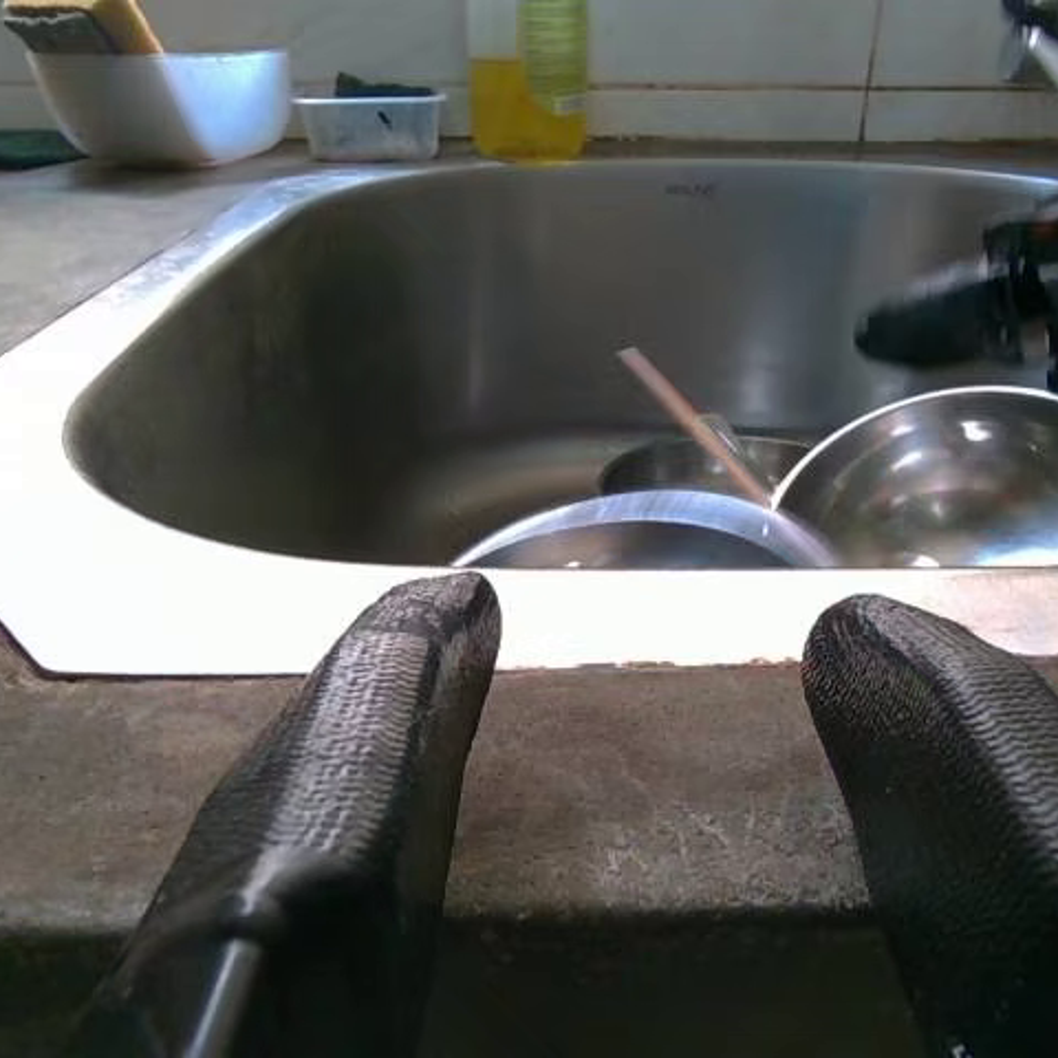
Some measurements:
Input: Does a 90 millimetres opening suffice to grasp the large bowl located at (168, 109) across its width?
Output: Yes
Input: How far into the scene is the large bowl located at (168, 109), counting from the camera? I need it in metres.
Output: Approx. 0.460 metres
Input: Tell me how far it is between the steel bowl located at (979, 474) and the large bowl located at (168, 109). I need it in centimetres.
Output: Approx. 43.7 centimetres
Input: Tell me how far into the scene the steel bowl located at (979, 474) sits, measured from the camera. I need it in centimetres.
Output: Approx. 38.1 centimetres
